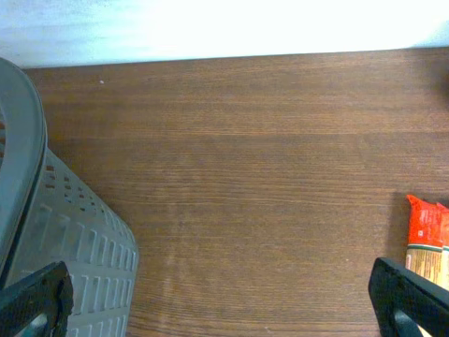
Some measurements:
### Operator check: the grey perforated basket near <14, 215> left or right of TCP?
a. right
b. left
b

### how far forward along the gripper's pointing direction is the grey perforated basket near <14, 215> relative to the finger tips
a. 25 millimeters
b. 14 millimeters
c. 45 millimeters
c

